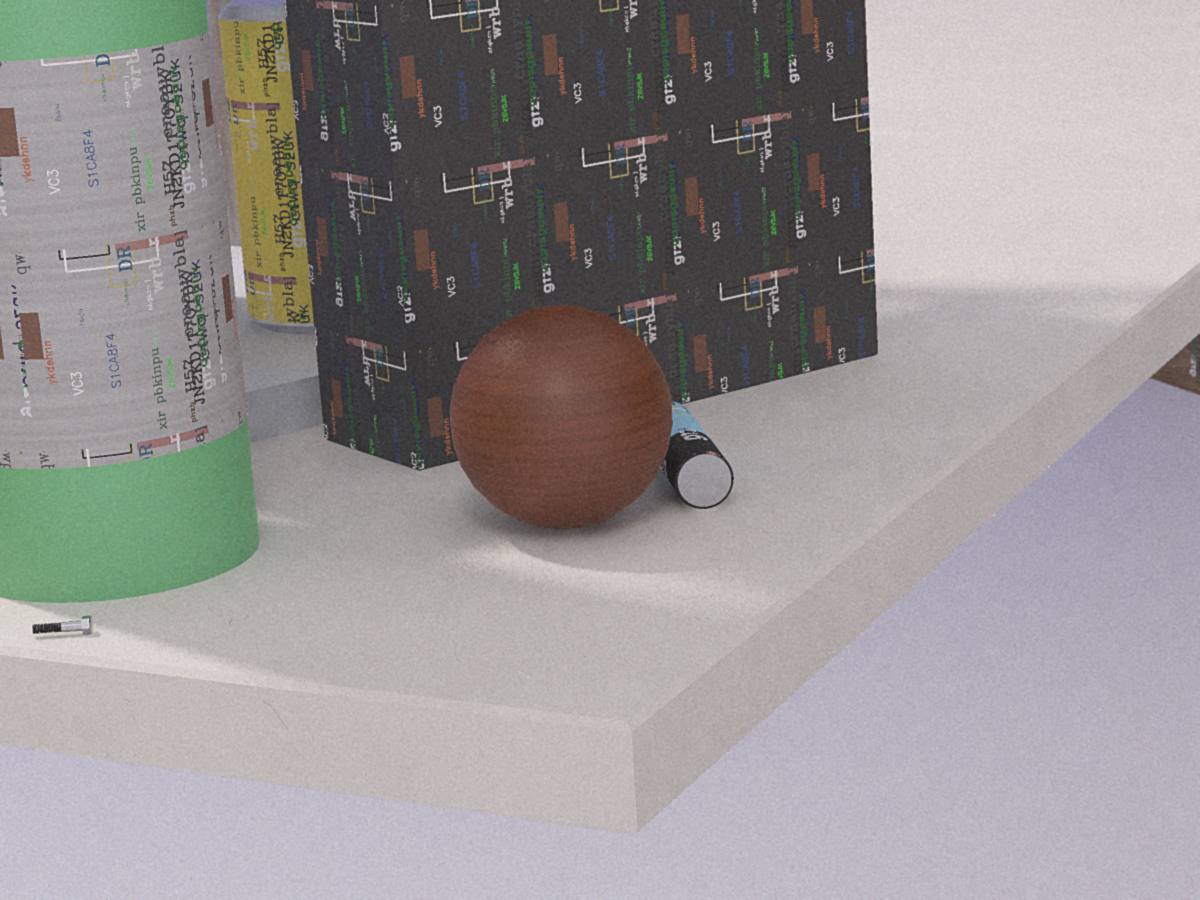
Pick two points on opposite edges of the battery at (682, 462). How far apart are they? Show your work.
Real span ≈ 1.7 cm
Edges: (666, 475), (711, 441)
Span in pixels = sqrt((711 - 666)^2 + (475 - 441)^2) = 56 px
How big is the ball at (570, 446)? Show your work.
Real span ≈ 6.6 cm
Edges: (526, 311), (596, 522)
Span in pixels = sqrt((596 - 526)^2 + (522 - 311)^2) = 222 px
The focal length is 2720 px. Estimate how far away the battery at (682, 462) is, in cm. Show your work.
Distance = focal length * real span / span in pixels = 2720 * 1.7 / 56 = 82.6 cm
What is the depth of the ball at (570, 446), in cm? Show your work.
Distance = focal length * real span / span in pixels = 2720 * 6.6 / 222 = 80.9 cm
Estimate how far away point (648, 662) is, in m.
0.699
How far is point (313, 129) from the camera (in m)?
0.897
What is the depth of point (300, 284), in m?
1.008
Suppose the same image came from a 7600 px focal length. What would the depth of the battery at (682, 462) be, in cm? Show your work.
Distance = focal length * real span / span in pixels = 7600 * 1.7 / 56 = 230.7 cm
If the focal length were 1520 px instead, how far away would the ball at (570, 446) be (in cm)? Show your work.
Distance = focal length * real span / span in pixels = 1520 * 6.6 / 222 = 45.2 cm
